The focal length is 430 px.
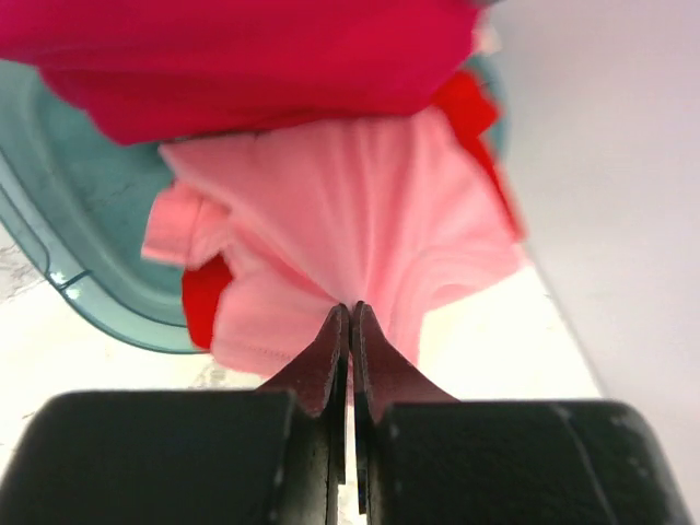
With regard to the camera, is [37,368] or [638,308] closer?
[37,368]

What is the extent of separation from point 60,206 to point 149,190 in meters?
0.06

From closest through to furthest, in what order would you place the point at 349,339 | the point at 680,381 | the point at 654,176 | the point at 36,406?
the point at 349,339, the point at 36,406, the point at 654,176, the point at 680,381

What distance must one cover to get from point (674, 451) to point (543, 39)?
50.5 centimetres

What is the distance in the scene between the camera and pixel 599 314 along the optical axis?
0.48 m

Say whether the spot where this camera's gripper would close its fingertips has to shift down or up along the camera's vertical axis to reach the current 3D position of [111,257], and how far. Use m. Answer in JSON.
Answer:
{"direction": "up", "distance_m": 0.023}

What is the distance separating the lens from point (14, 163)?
268 mm

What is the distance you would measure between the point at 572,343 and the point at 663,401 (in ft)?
0.36

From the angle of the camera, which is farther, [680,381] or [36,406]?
[680,381]

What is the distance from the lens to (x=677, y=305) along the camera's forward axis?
0.40 metres

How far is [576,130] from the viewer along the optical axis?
0.38 metres

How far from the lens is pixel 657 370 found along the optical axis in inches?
18.29

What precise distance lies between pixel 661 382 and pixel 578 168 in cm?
26.8

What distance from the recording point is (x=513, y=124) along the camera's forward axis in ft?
1.37

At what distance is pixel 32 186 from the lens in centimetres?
27.3

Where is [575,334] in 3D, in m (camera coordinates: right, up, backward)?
(0.269, -0.086, -0.521)

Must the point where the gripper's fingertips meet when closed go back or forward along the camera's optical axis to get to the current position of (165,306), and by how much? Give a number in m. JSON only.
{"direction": "forward", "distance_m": 0.155}

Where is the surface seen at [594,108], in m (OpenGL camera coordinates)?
(0.199, 0.130, -0.354)

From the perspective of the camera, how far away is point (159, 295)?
0.998ft

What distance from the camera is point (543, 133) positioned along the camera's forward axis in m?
0.40

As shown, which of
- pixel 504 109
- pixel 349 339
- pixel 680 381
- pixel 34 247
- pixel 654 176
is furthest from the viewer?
pixel 680 381

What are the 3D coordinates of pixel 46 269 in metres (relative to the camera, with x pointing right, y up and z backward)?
(-0.155, -0.003, -0.211)

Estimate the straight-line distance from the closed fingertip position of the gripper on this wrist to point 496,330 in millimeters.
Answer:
353

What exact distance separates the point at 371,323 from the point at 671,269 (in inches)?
15.20

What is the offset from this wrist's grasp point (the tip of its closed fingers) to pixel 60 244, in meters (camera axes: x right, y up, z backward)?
(-0.148, 0.029, -0.065)

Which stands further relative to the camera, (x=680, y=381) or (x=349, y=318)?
(x=680, y=381)

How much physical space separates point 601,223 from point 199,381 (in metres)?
0.39
